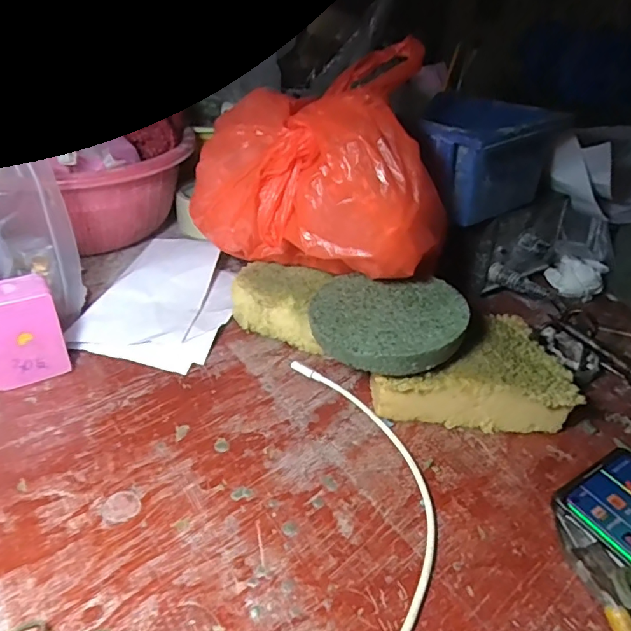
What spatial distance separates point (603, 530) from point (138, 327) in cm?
34.6

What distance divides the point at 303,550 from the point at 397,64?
32.6 centimetres

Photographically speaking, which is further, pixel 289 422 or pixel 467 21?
pixel 467 21

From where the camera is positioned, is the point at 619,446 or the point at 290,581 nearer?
the point at 290,581

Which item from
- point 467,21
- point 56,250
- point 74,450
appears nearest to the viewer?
point 74,450

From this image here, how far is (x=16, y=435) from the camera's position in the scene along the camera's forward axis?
12.38 inches

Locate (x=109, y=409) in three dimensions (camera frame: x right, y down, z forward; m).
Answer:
(-0.139, 0.064, 0.339)

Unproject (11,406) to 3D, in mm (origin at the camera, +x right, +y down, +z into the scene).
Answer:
(-202, 61, 333)

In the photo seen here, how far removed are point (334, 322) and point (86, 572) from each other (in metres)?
0.198

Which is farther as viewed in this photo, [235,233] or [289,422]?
[235,233]

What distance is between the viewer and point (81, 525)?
26.9cm

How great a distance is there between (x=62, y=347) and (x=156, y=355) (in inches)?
2.52

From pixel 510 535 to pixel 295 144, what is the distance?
0.911 ft

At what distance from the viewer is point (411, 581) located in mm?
256

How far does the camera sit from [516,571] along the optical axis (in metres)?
0.265

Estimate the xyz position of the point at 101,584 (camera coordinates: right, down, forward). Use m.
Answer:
(-0.105, 0.131, 0.245)

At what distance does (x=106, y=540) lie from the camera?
0.863 ft

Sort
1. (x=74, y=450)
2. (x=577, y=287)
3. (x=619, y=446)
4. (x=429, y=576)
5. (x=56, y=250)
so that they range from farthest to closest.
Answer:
(x=577, y=287)
(x=56, y=250)
(x=619, y=446)
(x=74, y=450)
(x=429, y=576)

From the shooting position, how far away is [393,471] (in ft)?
1.029

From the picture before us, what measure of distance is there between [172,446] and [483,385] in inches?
8.02

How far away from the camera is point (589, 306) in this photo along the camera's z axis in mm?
507

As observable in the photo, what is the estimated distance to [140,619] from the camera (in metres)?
0.233

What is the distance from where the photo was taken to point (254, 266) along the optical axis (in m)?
0.427
